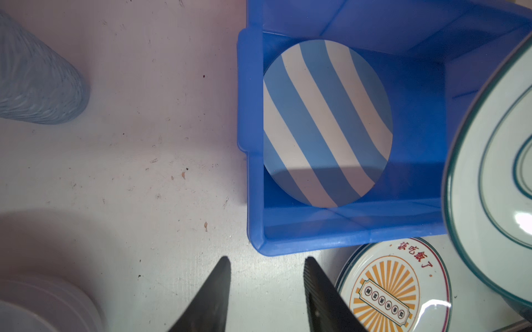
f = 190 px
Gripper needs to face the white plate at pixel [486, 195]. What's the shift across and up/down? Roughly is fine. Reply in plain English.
It needs 16 cm to the right and 1 cm up.

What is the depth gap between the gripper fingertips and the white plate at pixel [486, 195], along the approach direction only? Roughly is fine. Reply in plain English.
Looks like 5 cm.

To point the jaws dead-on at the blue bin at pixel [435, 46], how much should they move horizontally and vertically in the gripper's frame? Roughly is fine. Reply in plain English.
The in-plane displacement from the gripper axis to the blue bin at pixel [435, 46] amounts to 25 cm to the right and 11 cm up.

